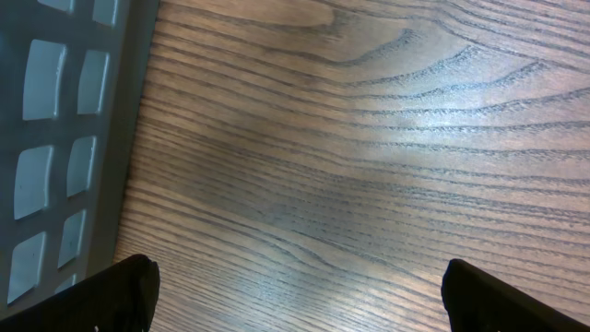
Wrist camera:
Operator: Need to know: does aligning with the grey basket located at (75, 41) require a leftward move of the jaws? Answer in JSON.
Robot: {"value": true}
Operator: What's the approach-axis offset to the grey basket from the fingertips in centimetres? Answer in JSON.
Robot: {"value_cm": 4.2}
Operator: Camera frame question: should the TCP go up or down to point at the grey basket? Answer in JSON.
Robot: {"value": "up"}
